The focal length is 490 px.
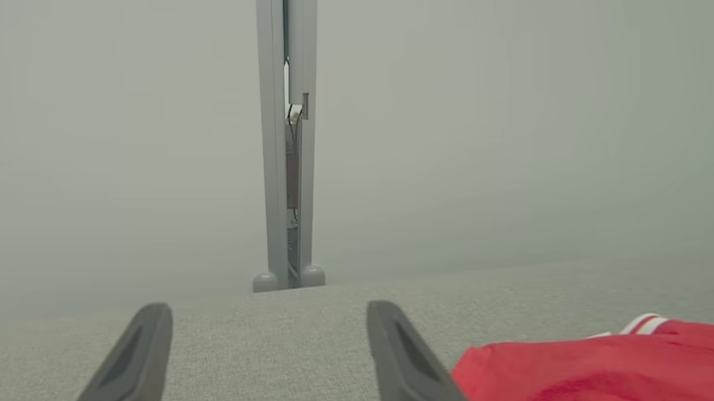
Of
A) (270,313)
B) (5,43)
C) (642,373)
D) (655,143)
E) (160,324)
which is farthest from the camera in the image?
(655,143)

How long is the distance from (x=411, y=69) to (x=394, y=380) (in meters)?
0.667

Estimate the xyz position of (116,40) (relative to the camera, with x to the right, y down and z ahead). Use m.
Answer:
(-0.294, -0.197, 0.593)

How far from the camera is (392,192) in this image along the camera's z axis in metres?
0.776

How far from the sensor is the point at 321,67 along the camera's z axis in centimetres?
68.5

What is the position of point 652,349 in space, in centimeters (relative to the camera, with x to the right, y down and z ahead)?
(15.5, 7.9, 27.2)

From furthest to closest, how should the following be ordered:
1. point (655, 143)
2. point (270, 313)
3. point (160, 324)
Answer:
point (655, 143) > point (270, 313) > point (160, 324)

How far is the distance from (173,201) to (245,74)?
200mm

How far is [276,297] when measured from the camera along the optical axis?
0.461 m

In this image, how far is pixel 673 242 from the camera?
0.925 meters

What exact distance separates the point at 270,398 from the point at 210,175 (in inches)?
17.18

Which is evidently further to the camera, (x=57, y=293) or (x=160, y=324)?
(x=57, y=293)

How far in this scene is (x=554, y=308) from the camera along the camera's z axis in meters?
0.446

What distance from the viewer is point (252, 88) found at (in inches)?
25.97

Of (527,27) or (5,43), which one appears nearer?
(5,43)

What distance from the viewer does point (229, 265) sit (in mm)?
736

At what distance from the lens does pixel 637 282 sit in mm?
511

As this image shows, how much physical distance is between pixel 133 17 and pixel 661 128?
2.544 feet

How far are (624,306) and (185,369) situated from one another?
0.379 meters

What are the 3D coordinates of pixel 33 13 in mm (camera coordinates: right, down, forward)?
(-380, -224, 557)

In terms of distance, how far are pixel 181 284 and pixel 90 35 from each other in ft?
1.189

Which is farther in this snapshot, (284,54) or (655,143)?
(655,143)

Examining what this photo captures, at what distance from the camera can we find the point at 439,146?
2.515 ft
